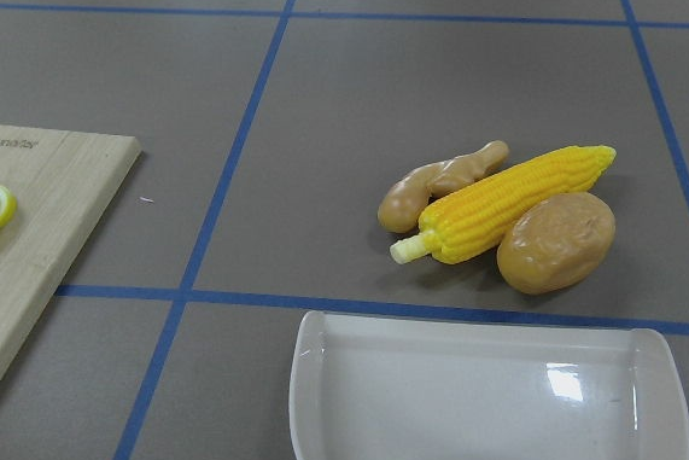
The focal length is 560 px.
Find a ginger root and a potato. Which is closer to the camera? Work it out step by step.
Ginger root: at (436, 179), depth ≈ 44.5 cm
Potato: at (559, 242), depth ≈ 37.4 cm
Compare the depths: 37.4 < 44.5
Answer: potato
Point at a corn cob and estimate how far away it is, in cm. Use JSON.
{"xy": [465, 223], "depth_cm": 39.7}
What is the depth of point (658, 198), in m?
0.466
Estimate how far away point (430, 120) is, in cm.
53.3
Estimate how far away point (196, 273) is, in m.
0.429
